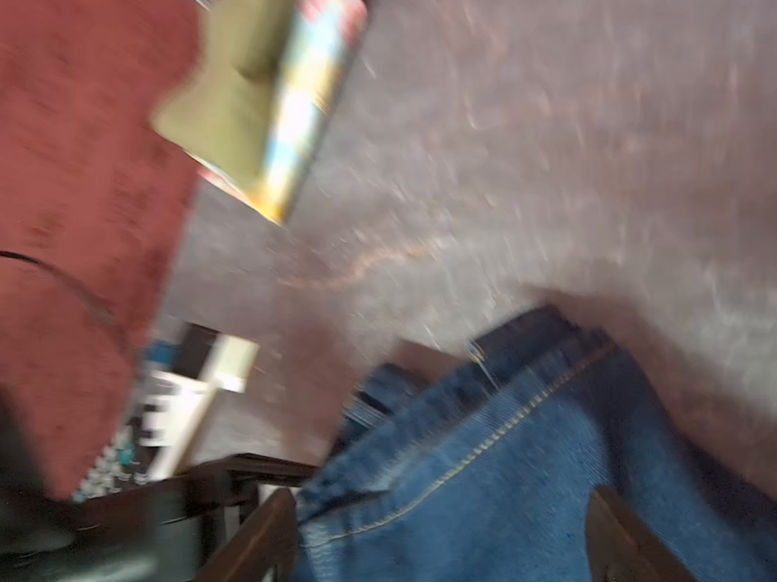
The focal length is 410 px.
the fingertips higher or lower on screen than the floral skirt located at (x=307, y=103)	Lower.
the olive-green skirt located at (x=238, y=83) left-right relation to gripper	Left.
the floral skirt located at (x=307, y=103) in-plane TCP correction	Left by 0.128 metres, up by 0.057 metres.
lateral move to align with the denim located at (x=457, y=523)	Right by 0.010 metres.
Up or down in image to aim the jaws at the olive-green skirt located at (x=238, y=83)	Up.
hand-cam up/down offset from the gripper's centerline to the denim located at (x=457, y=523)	Down by 0.095 metres.
